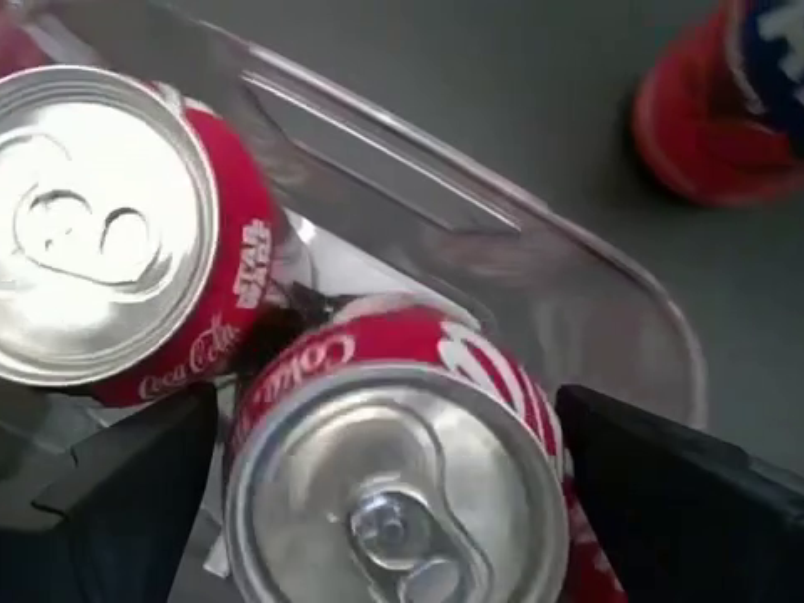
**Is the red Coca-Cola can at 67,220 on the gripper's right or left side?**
left

